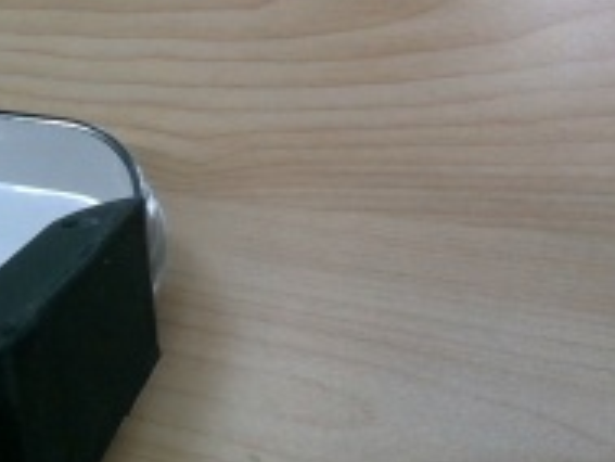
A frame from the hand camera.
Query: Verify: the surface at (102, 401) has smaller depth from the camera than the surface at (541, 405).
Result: Yes
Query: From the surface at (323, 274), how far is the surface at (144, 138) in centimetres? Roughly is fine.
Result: Approx. 7 cm
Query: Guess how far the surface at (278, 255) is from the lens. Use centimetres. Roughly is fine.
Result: Approx. 17 cm
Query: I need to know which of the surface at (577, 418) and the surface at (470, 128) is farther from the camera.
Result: The surface at (470, 128)
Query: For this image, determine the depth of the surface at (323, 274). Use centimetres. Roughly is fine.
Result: Approx. 16 cm
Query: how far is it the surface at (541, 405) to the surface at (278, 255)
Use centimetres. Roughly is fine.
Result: Approx. 7 cm
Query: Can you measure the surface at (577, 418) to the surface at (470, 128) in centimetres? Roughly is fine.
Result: Approx. 8 cm
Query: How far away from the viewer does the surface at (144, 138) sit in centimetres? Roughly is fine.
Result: Approx. 20 cm
